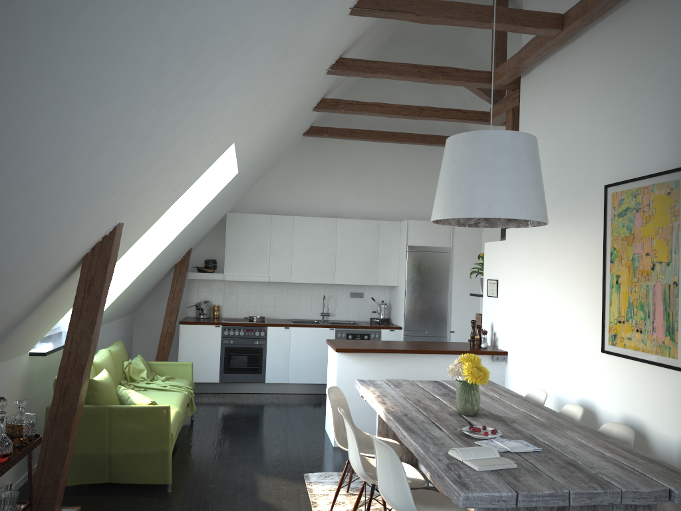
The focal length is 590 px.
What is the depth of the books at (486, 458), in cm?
269.8
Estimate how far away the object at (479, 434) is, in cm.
311.9
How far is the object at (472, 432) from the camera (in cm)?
310.9
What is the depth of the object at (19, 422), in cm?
294.2
